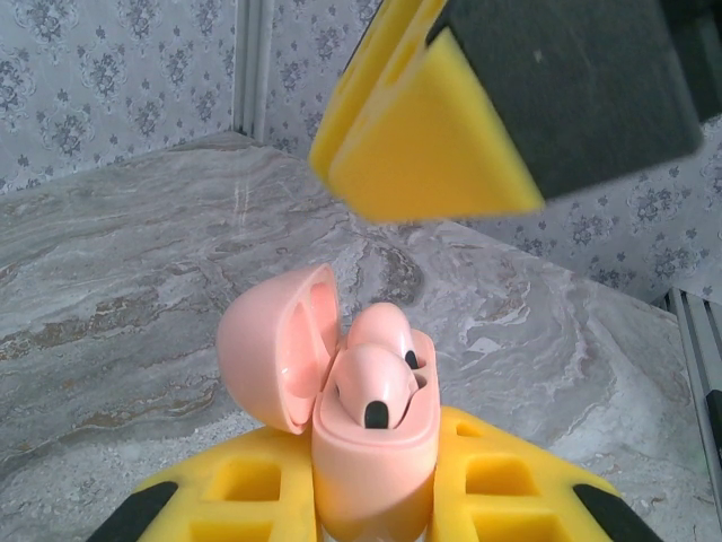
Q: What's the depth of the surface at (323, 326) in this frame, in inches? Round it. Number only.
A: 3
Q: Compared with the case @ (372, 475), is the surface at (317, 233) closer to the camera? Return a boolean.
A: False
Q: How much more distant than the surface at (380, 486) is the surface at (51, 513), in inches? Round it. Number only.
A: 7
Q: Looking at this photo, what's the depth of the surface at (495, 254), in inches? Round it. Number only.
A: 23
Q: Estimate depth: the surface at (51, 430). Give it in inches. Round it. Number only.
A: 11
Q: What's the camera depth reading for the surface at (204, 25), in inches? Round it. Number only.
A: 25
